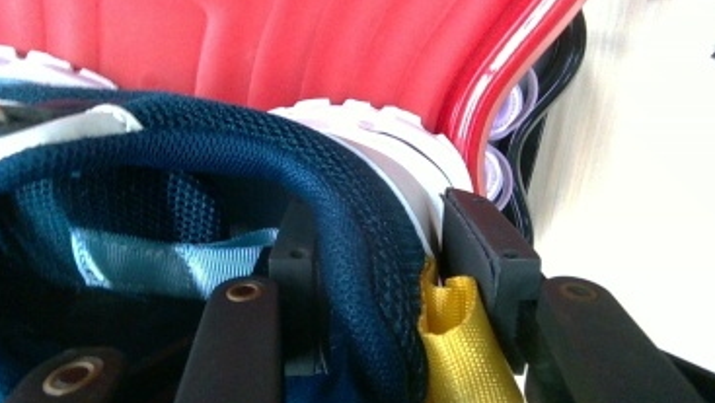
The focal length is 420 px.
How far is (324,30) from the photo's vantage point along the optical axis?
15.3 cm

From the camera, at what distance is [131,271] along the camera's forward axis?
9.2 cm

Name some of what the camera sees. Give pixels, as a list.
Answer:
- navy mesh sneaker (226, 187)

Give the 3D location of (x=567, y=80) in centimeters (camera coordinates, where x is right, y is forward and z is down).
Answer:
(16.2, 32.7, -9.3)

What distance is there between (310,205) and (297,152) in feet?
0.038

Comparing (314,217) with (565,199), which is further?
(565,199)

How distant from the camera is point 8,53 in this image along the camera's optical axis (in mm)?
150

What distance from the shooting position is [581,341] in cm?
6.0

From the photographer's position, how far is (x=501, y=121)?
328 mm

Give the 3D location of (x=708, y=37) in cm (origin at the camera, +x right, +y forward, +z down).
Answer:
(30.6, 37.4, -14.3)

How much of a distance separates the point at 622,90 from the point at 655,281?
184 mm

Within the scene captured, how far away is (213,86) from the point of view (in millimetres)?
153

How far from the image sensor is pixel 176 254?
0.304 ft

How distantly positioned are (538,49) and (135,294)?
15.1 cm

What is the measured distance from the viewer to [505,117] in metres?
0.327

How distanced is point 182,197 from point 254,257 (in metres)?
0.021

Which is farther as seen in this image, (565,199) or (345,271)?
(565,199)

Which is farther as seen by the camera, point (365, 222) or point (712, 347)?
point (712, 347)
